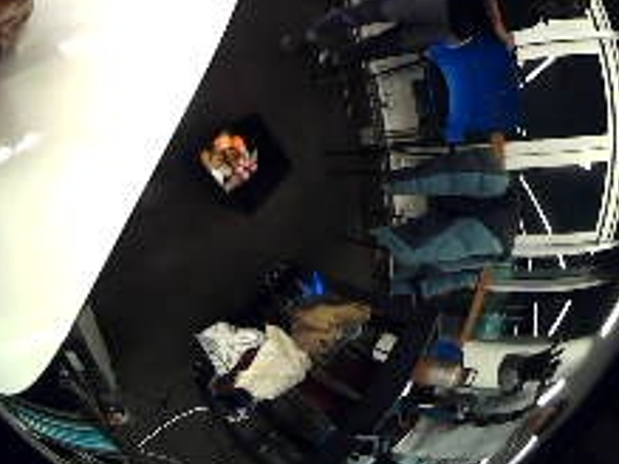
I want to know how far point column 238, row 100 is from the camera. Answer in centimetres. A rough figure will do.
Roughly 83 cm.
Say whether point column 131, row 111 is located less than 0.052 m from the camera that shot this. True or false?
False.
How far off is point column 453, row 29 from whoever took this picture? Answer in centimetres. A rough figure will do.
That's 54 cm.
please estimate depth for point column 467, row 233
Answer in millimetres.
828 mm or so.
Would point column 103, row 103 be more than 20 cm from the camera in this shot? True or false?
False.
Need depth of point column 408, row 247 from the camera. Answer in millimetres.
About 901 mm.
